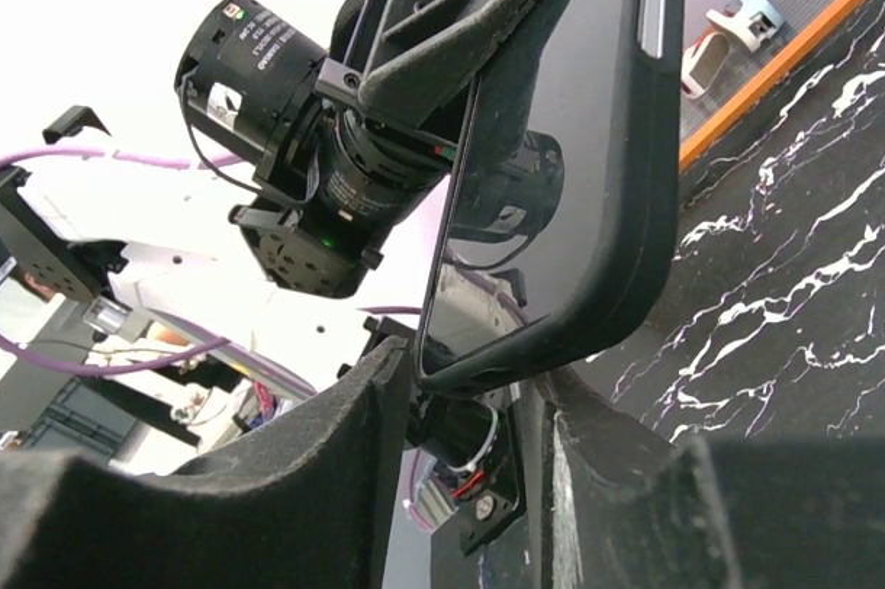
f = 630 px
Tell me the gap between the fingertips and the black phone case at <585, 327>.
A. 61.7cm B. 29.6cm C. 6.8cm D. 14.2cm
C
